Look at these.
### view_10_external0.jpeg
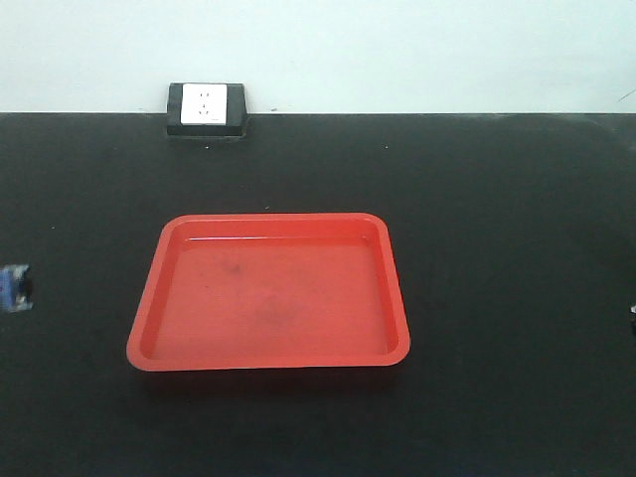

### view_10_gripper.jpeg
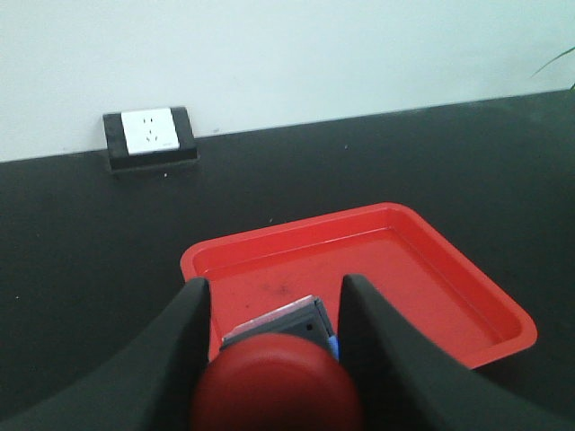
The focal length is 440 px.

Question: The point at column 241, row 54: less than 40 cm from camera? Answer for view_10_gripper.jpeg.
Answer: No

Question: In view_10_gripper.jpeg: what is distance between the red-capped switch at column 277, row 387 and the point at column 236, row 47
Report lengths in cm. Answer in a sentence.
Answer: That's roughly 80.2 cm.

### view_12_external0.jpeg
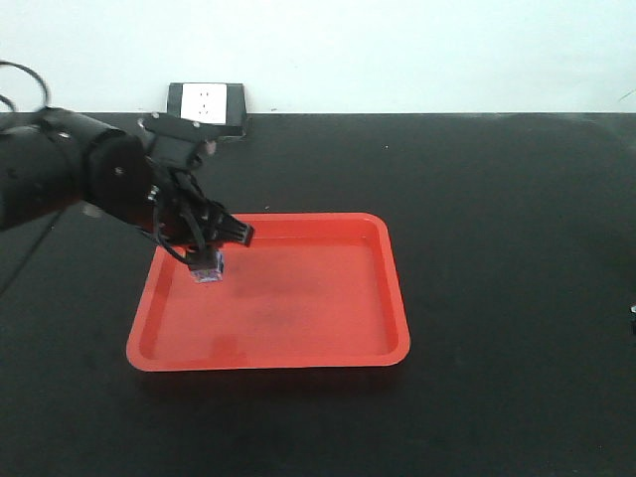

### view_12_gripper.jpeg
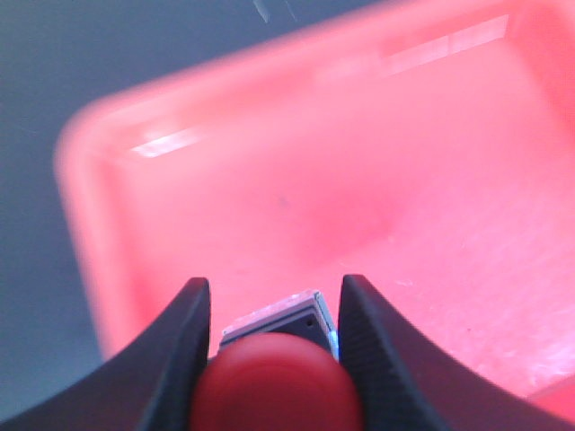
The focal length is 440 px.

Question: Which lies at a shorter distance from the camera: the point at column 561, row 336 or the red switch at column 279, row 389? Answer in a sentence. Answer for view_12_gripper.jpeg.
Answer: That's the red switch at column 279, row 389.

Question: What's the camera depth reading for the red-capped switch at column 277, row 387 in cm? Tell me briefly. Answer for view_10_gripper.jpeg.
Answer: Maybe 7.9 cm.

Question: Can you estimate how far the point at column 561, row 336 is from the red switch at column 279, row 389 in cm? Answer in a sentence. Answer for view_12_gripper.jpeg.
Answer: It's about 23.8 cm.

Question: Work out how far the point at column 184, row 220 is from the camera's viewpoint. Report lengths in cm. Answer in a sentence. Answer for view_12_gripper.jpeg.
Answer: The depth is 27.2 cm.

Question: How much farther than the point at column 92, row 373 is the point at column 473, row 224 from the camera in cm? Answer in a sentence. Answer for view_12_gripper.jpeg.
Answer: It's 19.3 cm deeper.

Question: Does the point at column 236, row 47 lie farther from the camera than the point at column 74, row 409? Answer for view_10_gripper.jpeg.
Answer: Yes

